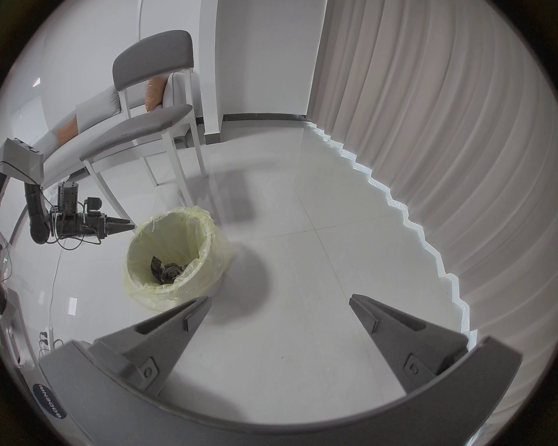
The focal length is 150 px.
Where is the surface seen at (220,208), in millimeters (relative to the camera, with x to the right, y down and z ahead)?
(-287, -75, 707)

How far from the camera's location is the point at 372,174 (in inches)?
40.28

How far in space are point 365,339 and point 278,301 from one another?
345 mm

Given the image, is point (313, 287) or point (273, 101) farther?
point (273, 101)

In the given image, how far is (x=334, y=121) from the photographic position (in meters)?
1.320

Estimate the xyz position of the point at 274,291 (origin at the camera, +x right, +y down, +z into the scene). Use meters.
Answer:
(-0.016, 0.232, 0.495)

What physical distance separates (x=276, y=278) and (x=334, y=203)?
527 mm

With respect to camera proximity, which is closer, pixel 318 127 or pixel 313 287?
pixel 313 287

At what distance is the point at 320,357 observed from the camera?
14.38 inches

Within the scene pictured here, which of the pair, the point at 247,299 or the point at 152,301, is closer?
the point at 152,301

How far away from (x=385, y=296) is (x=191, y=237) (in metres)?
0.746

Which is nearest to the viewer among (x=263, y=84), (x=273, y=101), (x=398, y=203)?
(x=398, y=203)

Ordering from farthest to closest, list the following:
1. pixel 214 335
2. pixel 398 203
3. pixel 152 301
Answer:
pixel 398 203 → pixel 214 335 → pixel 152 301

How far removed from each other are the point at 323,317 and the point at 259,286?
24.2cm

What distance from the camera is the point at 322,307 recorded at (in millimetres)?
471

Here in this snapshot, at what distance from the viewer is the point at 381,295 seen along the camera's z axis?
0.506 meters

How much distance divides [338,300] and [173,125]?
78.0cm

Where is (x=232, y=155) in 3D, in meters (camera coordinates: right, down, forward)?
(-0.351, -0.510, 1.043)

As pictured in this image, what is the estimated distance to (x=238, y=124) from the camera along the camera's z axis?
5.073ft

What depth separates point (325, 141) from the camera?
4.726ft

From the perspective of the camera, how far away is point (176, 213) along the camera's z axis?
36.3cm

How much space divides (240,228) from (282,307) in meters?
0.363

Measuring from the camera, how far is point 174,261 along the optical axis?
1.386ft
